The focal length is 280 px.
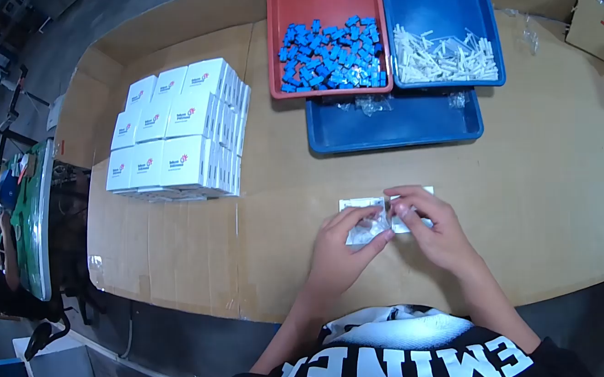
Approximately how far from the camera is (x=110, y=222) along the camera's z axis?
27.08 inches

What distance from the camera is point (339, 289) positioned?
15.33 inches

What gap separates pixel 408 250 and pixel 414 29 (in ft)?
1.47

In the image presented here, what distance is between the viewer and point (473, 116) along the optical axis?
483 mm

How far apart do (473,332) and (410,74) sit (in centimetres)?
46.3

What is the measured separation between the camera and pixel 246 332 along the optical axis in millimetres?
1416

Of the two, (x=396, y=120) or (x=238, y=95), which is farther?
(x=238, y=95)

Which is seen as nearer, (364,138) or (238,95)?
(364,138)

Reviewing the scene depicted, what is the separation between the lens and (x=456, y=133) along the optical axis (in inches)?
19.54

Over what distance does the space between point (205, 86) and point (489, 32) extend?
0.59m

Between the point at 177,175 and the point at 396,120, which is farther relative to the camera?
the point at 396,120

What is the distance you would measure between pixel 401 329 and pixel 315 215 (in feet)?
0.97

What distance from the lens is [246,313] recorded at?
558mm

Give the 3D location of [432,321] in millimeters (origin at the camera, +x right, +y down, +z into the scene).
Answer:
(167, 178, 313)

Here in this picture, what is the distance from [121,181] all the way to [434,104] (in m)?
0.67

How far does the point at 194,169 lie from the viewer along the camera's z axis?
0.45 meters

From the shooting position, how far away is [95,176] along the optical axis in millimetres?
748

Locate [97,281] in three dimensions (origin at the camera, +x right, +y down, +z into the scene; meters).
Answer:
(-0.645, 0.285, 0.670)

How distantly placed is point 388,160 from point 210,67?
15.97 inches

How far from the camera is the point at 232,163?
58.1 cm

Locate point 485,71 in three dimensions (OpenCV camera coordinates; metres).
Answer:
(0.361, -0.238, 0.441)
